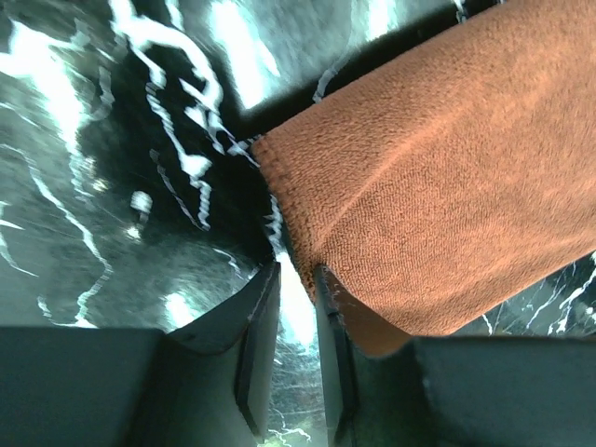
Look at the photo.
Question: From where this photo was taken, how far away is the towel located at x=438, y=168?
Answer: It's about 13.9 centimetres away.

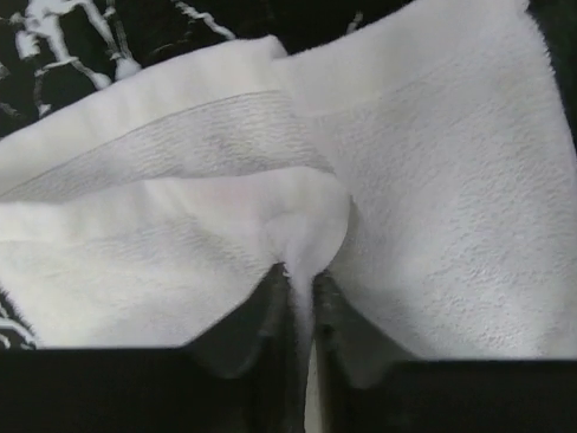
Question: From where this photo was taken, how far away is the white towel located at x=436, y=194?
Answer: It's about 13.0 centimetres away.

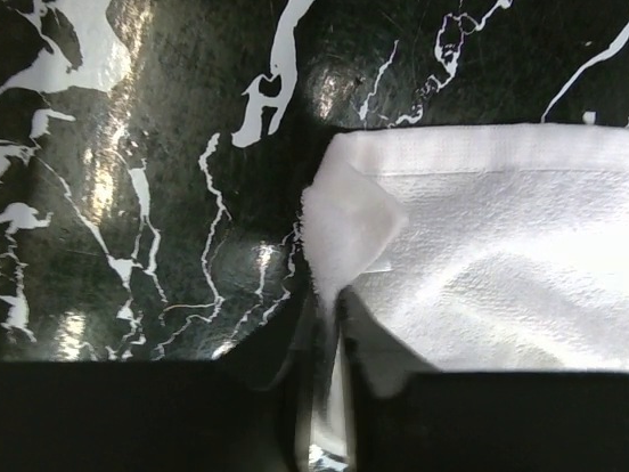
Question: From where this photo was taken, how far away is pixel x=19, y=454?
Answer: It's about 3.1 centimetres away.

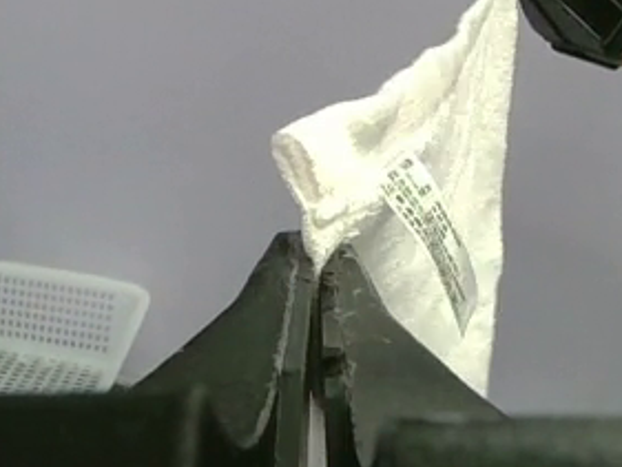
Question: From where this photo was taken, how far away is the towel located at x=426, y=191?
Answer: It's about 16.1 centimetres away.

